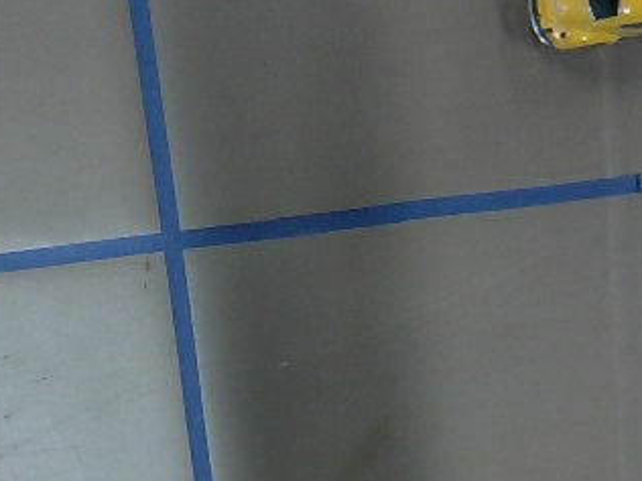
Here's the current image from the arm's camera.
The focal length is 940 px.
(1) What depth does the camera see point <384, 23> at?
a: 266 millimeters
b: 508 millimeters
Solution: b
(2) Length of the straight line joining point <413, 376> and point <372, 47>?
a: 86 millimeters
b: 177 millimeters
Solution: b
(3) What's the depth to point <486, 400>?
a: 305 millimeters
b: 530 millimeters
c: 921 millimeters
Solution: b
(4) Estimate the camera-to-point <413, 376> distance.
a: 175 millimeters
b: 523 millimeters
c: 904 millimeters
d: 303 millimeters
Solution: b
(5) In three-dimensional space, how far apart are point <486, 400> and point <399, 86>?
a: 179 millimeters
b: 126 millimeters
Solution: a
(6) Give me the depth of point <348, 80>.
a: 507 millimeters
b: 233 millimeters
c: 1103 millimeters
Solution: a
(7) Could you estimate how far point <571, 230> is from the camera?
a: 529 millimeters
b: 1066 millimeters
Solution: a
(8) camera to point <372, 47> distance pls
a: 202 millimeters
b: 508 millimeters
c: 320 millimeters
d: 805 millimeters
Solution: b
